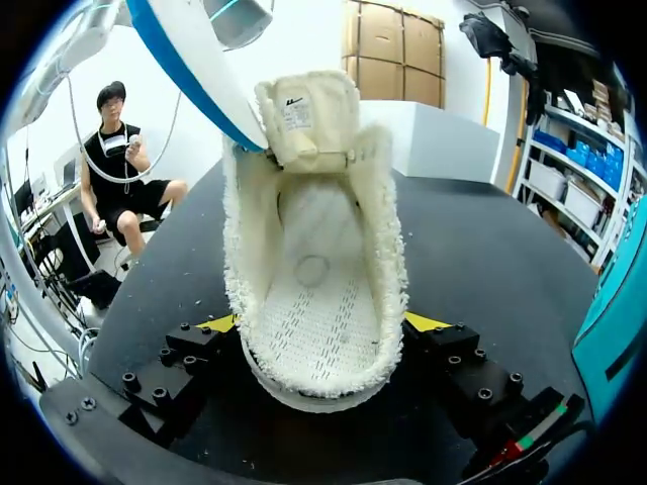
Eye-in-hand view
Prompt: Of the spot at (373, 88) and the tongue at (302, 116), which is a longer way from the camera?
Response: I'd go with the spot at (373, 88).

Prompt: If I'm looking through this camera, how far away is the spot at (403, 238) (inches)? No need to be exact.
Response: 8 inches.

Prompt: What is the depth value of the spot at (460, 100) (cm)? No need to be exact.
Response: Maybe 109 centimetres.

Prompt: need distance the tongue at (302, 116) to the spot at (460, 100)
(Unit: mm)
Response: My estimate is 1685 millimetres.

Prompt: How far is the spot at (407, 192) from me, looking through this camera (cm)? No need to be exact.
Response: Around 30 centimetres.

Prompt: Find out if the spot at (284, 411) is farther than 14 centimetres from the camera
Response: No

